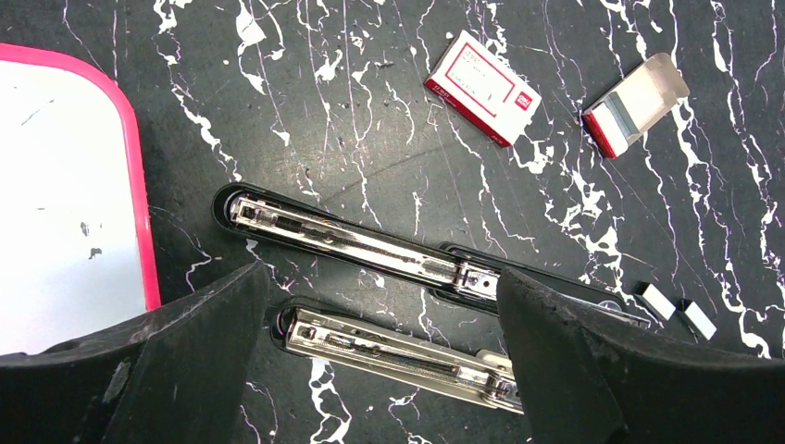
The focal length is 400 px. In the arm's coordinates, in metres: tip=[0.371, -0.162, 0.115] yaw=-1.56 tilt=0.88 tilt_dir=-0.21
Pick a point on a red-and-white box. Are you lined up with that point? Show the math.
Red-and-white box: pixel (478, 85)
Going straight down, the gripper lands at: (345, 254)
Gap right in the image: about 0.084 m
Gap up in the image: about 0.102 m
Image right, in the arm's axes = (cos(yaw), sin(yaw)) = (cos(-1.56), sin(-1.56)) = (0.011, -1.000)
Image up, in the arm's axes = (-sin(yaw), cos(yaw)) = (1.000, 0.011)
Move = gap right * image right + gap up * image up = 0.084 * (0.011, -1.000) + 0.102 * (1.000, 0.011) = (0.103, -0.083) m
New position = tip + move = (0.371, -0.162) + (0.103, -0.083) = (0.474, -0.245) m
Distance to move = sqrt(0.103^2 + (-0.083)^2) = 0.132 m
Lined up (within 0.02 m)? 0.132 >= 0.02, so no
